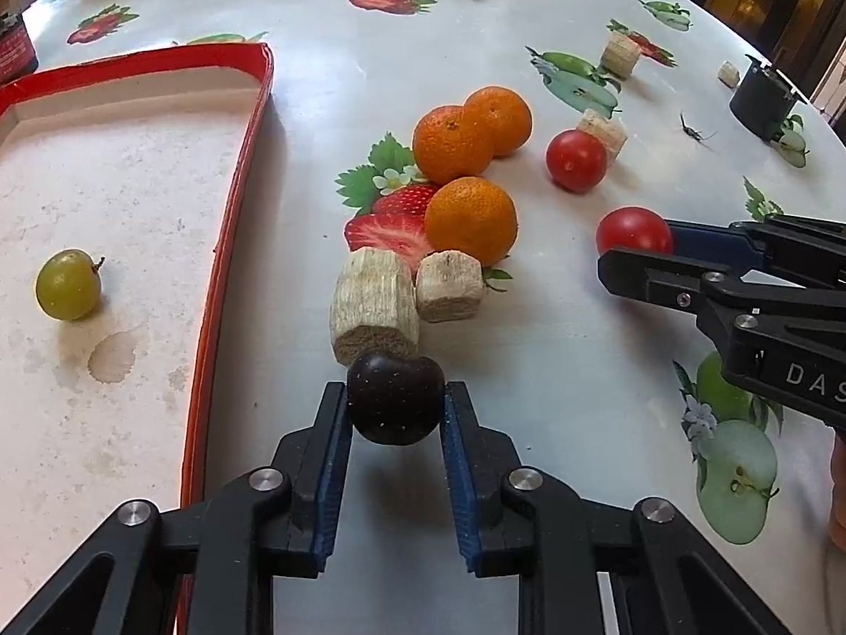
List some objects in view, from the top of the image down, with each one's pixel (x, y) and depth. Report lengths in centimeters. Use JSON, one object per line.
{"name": "wooden block", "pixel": [621, 54], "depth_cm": 27.3}
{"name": "wooden block", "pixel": [611, 133], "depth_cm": 20.9}
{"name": "wooden block", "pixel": [449, 284], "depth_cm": 14.3}
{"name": "green grape", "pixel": [68, 287], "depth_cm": 12.8}
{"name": "wooden block", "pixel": [373, 307], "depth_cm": 13.2}
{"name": "green grape", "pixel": [737, 471], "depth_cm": 13.3}

